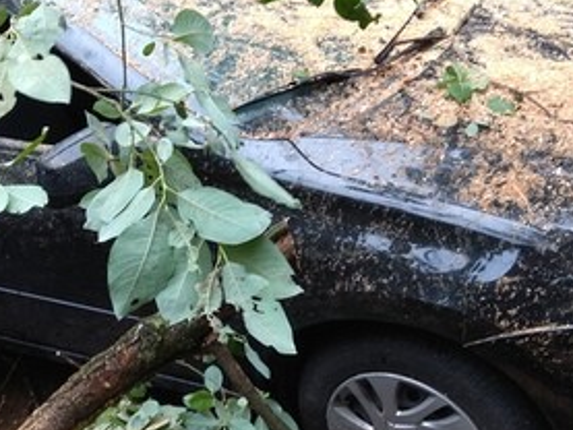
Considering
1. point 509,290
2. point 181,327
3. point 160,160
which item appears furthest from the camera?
point 509,290

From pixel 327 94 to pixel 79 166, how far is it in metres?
0.76

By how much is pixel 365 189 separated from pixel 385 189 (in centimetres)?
5

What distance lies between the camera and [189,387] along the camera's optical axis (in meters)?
3.27

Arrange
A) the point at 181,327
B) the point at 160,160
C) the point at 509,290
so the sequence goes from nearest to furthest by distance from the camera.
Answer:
the point at 160,160, the point at 181,327, the point at 509,290

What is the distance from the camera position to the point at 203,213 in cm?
141

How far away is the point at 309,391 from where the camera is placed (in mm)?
3059

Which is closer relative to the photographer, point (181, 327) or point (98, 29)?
point (181, 327)

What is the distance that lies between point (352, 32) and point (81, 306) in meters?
1.22

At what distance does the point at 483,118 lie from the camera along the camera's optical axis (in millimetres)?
3030

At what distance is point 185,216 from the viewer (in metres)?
1.43

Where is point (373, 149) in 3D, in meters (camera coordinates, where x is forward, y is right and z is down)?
(2.93, 0.23, -0.18)

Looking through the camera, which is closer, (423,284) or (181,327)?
(181,327)

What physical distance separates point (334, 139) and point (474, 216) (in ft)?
1.52

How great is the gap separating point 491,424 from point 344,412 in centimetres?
42

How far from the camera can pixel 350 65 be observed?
10.7ft

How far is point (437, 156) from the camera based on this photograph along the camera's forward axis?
2.91m

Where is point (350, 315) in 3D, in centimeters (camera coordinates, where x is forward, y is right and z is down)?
(287, 17, 27)

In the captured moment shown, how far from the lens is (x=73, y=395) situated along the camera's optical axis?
232 cm

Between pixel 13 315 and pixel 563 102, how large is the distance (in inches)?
72.4

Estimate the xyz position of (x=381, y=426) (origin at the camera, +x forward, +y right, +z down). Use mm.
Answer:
(2988, 262, 588)

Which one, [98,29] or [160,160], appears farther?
[98,29]

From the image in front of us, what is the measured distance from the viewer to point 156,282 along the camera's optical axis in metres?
1.37
